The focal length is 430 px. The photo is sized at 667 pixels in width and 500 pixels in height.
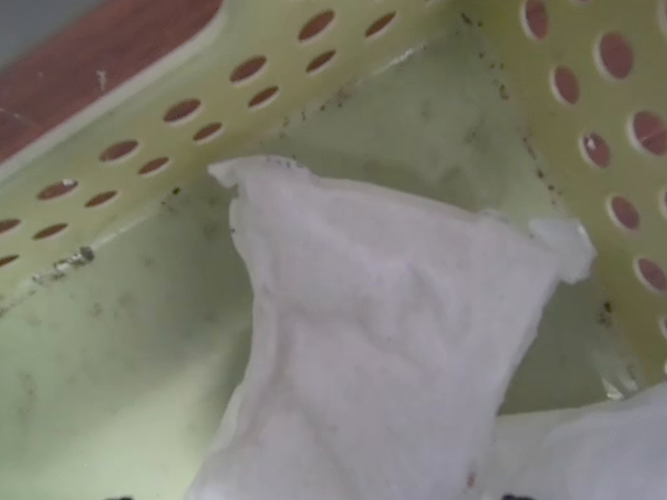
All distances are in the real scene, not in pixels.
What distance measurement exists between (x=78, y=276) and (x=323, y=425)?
8.4 centimetres

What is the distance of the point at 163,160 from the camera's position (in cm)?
10.5

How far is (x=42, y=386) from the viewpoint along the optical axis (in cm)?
12.3

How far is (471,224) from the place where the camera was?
4.17 inches

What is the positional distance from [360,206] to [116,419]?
9.5 cm

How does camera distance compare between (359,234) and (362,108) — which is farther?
(362,108)

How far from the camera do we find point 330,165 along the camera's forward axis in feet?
0.415

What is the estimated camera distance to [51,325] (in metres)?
0.123

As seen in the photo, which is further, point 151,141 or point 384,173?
point 384,173

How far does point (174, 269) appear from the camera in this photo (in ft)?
0.410

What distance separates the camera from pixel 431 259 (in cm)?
10.4

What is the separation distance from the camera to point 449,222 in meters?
0.105

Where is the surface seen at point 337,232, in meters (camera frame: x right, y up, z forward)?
(0.001, 0.004, 0.104)

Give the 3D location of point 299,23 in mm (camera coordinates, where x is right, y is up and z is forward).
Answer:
(-7, 41, 88)

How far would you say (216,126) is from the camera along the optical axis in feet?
0.343

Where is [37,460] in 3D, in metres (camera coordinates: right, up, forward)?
(-0.092, -0.061, 0.124)

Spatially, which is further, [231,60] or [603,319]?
[603,319]

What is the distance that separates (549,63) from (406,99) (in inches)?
1.37

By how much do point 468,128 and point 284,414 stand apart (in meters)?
0.088

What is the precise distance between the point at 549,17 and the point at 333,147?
0.056 m

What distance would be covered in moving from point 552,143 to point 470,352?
0.195 feet
